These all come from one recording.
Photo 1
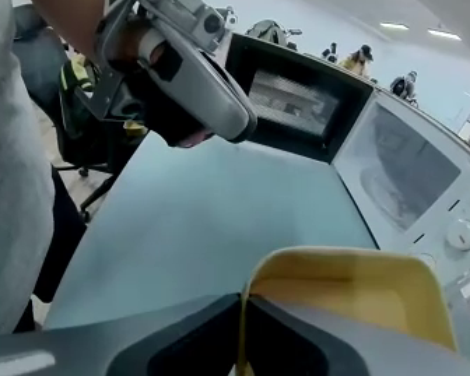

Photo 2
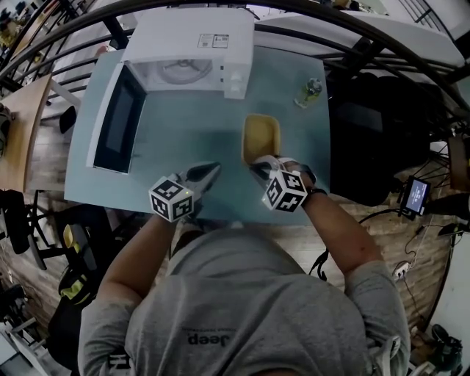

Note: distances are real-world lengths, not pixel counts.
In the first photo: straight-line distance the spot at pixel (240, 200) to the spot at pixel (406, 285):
29.7 cm
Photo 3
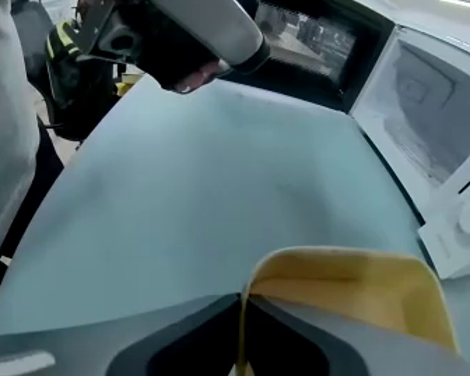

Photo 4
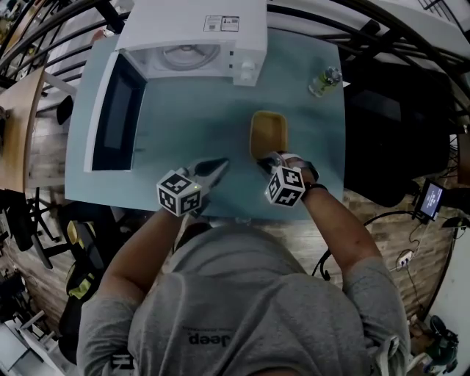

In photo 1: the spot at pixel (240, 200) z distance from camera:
39.3 cm
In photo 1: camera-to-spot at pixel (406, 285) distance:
13.1 cm
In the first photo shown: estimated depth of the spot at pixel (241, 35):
38.4 cm
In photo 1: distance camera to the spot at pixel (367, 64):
277.4 cm
